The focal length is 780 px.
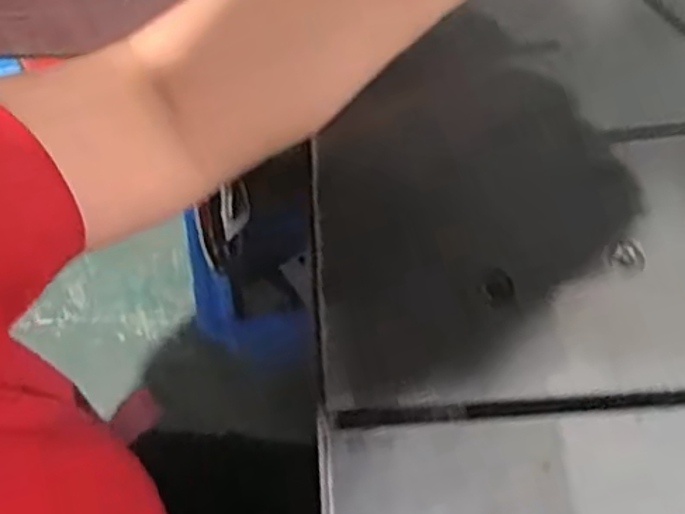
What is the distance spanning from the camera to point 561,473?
34.5 centimetres

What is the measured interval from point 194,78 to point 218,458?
1.314 ft

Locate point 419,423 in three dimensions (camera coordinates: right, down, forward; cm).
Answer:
(3.4, 7.2, 35.1)

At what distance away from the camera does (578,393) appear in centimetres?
35.3

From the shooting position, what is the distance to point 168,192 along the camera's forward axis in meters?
0.366

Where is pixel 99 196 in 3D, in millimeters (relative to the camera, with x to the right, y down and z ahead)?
(-110, -28, 353)

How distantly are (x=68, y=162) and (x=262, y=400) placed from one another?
93.9 centimetres

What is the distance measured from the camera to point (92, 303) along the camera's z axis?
4.087ft

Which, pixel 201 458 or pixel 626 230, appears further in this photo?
pixel 201 458

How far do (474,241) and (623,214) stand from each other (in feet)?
0.239

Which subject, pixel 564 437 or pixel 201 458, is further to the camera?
pixel 201 458

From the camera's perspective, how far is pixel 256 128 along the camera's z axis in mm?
362

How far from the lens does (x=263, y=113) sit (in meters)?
0.359

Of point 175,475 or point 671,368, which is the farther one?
point 175,475

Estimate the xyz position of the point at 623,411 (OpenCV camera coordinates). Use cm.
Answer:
(12.4, 6.7, 35.1)

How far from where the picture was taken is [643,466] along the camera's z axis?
1.131ft

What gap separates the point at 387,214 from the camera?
0.382 metres

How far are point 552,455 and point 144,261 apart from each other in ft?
3.343

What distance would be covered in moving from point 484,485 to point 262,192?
0.729m

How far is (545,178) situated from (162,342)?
0.962 meters

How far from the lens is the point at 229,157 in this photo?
0.366 meters
